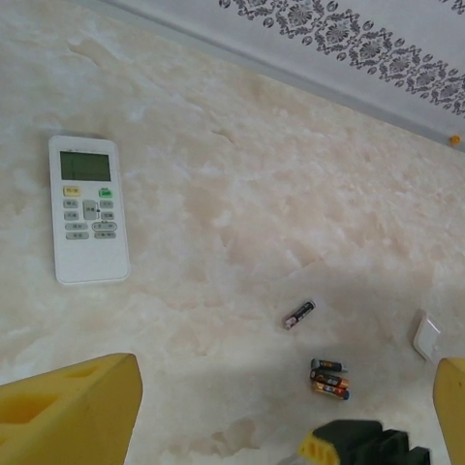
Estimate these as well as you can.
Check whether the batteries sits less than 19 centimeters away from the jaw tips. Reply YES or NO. NO
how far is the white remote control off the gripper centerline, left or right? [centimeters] About 16.5 centimeters left, I think.
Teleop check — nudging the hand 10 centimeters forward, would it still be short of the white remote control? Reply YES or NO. YES
